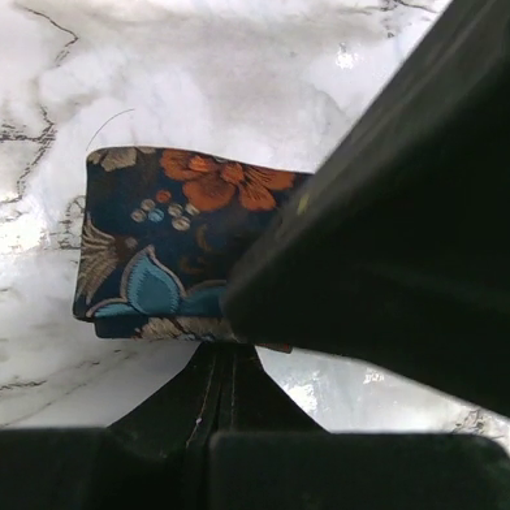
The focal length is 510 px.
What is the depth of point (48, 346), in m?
0.137
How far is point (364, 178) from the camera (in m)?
0.061
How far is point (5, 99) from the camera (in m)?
0.135
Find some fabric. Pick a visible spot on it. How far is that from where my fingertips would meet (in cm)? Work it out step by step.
Where the fingertips would meet: at (228, 341), depth ~ 14.9 cm
Fabric: at (173, 215), depth ~ 11.0 cm
Ahead = object depth - fingertip depth = 11.0 - 14.9 = -3.9 cm
Right of the fingertips ~ -1.0 cm
Down from the fingertips ~ -3.2 cm
Total distance = sqrt(ahead**2 + right**2 + down**2) = sqrt((-3.9)**2 + (-1.0)**2 + (-3.2)**2) = 5.1 cm
